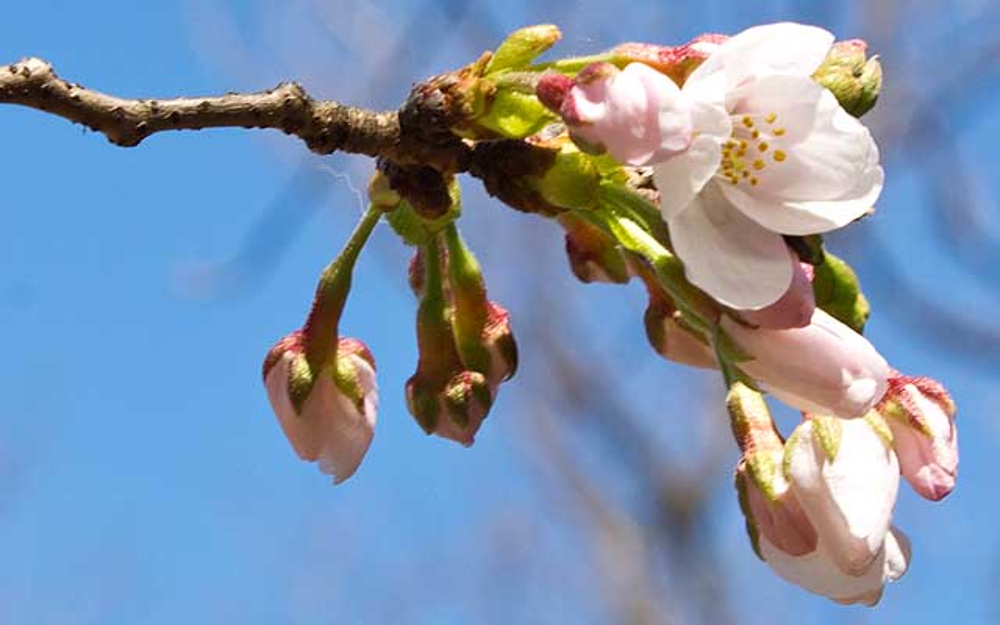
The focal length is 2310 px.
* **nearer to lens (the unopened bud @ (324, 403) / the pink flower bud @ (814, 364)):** The pink flower bud.
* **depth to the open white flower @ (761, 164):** 0.182 meters.
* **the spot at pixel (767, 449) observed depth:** 0.186 meters.
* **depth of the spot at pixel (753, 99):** 0.182 meters.
